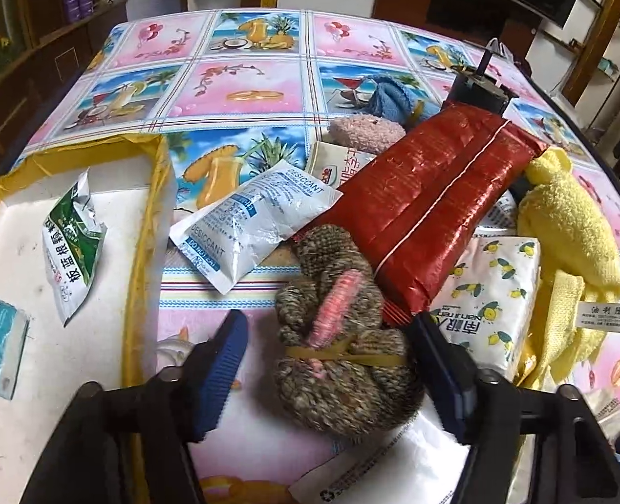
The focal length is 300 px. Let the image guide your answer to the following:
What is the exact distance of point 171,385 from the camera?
6.9 centimetres

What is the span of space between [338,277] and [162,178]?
0.102 metres

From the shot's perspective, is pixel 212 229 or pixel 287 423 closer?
pixel 287 423

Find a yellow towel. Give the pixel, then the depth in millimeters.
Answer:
(567, 228), 110 millimeters

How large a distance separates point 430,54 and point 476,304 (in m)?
0.437

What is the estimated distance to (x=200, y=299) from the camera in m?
0.148

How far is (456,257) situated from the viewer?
12.6 centimetres

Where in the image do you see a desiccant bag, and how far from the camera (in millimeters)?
(249, 228), 145 millimeters

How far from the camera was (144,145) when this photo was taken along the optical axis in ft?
0.498

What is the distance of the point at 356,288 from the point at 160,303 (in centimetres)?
10.3

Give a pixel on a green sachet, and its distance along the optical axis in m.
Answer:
(74, 242), 0.130 m

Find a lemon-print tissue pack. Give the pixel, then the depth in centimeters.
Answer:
(494, 301), 10.5 centimeters

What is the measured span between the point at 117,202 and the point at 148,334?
4.23 inches

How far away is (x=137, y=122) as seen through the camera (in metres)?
0.224

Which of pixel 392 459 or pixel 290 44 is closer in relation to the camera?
pixel 392 459

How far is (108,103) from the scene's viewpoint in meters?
0.245

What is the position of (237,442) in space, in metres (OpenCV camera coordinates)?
(-0.033, 0.085, 0.112)

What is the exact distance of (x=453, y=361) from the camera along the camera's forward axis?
0.076 m

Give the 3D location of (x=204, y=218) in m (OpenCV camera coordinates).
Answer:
(-0.058, -0.018, 0.157)

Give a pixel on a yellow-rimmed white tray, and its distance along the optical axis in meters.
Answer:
(147,218), 0.122 meters

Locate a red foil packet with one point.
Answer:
(440, 198)

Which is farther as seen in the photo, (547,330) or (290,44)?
(290,44)

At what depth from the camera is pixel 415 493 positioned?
0.091 metres
